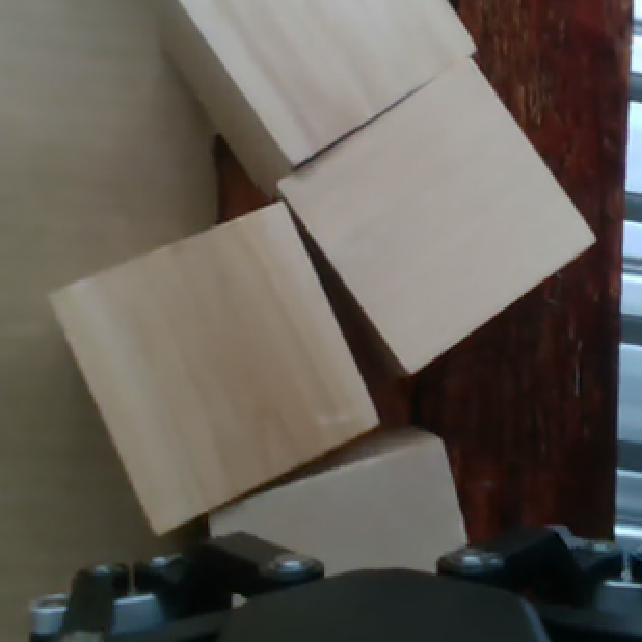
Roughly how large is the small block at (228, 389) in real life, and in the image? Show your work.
Real span: about 6.0 cm
Endpoints: (166, 248), (268, 480)
Apparent span = sqrt((268 - 166)^2 + (480 - 248)^2) = 253 px
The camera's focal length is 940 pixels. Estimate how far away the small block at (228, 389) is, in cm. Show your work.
Distance from the camera = focal length * real span / apparent span = 940 * 6.0 / 253 = 22.3 cm
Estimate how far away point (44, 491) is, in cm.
26.9
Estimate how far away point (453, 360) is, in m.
0.292
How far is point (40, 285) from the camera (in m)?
0.273
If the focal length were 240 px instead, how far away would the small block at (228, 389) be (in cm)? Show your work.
Distance from the camera = focal length * real span / apparent span = 240 * 6.0 / 253 = 5.7 cm
